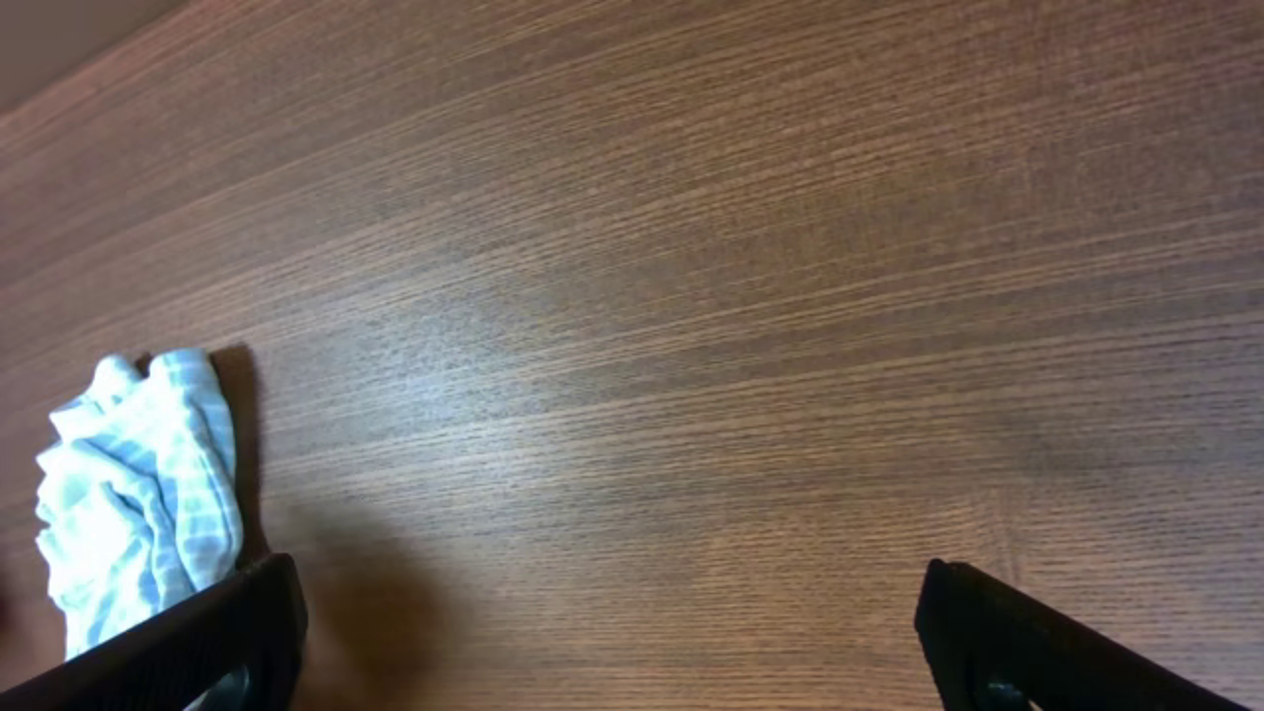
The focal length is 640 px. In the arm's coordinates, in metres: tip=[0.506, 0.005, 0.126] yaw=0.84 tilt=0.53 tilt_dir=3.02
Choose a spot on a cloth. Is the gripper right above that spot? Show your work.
Cloth: at (139, 542)
Going straight down, the gripper lands at: (750, 453)
Offset right in the picture: about -0.282 m
Offset up in the picture: about -0.055 m
Picture right, in the arm's axes = (cos(yaw), sin(yaw)) = (cos(0.84), sin(0.84)) = (0.667, 0.745)
Picture up, in the arm's axes = (-sin(yaw), cos(yaw)) = (-0.745, 0.667)
Move = offset right * picture right + offset up * picture up = -0.282 * (0.667, 0.745) + (-0.055) * (-0.745, 0.667) = (-0.147, -0.247) m
Goal = tip + move = (0.506, 0.005) + (-0.147, -0.247) = (0.359, -0.242) m
Distance to move = sqrt((-0.147)^2 + (-0.247)^2) = 0.287 m
Lined up (within 0.02 m)? 0.287 >= 0.02, so no
